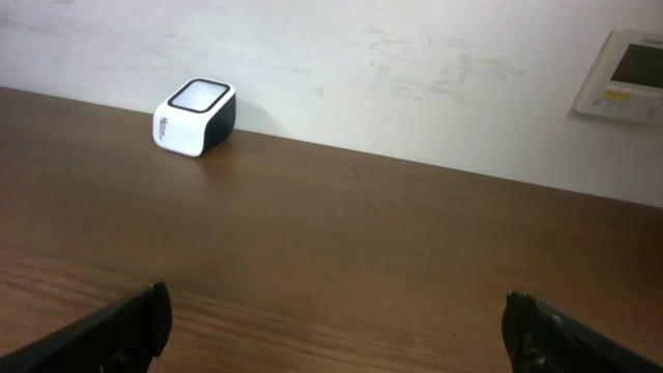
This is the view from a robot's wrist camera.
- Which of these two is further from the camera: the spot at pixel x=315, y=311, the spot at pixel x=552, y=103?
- The spot at pixel x=552, y=103, it's more distant.
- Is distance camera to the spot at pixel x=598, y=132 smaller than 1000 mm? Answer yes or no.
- Yes.
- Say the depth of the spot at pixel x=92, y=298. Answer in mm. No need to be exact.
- Roughly 280 mm.
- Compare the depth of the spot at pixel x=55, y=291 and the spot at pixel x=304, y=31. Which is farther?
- The spot at pixel x=304, y=31, I'd say.
